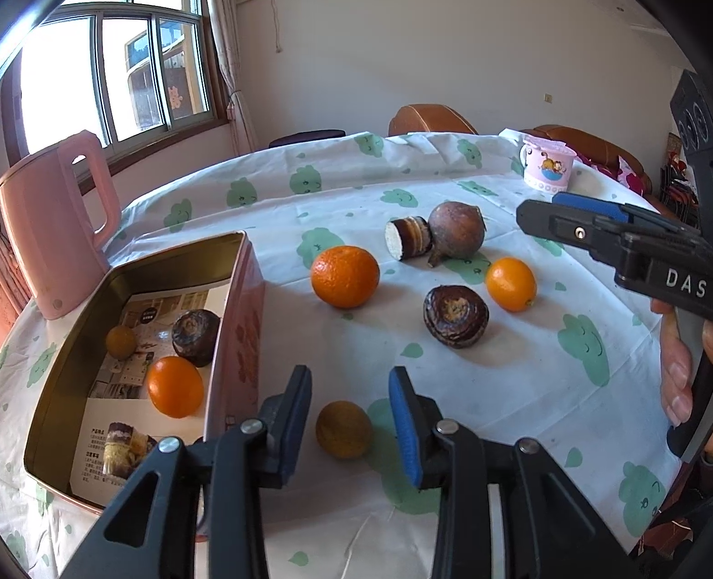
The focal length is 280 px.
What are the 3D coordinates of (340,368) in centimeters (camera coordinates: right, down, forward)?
(-0.9, 4.5, 15.3)

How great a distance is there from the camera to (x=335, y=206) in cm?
32.6

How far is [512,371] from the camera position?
140 mm

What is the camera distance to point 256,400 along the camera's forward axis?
13.7 cm

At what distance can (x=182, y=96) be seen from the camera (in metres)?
1.330

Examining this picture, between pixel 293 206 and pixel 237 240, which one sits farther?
pixel 293 206

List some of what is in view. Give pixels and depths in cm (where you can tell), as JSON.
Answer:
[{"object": "pink kettle", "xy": [52, 220]}, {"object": "mandarin", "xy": [344, 277], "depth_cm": 17.3}, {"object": "dark water chestnut", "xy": [195, 337]}, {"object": "brown longan", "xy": [121, 341], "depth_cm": 15.2}, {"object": "pink tin box", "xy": [241, 319], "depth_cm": 14.5}, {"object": "table", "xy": [516, 402], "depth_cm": 12.5}]

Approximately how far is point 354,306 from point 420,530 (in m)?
0.144

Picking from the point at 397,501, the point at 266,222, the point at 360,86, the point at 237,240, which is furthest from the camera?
the point at 360,86

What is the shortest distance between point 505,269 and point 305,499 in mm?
179

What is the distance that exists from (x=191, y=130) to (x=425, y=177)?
1.759 metres

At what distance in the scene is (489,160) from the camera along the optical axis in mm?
420

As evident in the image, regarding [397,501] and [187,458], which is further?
[397,501]

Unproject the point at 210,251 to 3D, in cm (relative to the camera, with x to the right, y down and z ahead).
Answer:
(-11.7, -3.2, 20.2)

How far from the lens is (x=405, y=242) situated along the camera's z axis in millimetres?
214

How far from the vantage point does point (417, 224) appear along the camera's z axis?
21.8 cm

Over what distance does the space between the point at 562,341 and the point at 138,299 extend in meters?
0.353

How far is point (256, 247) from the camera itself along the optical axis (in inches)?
10.29
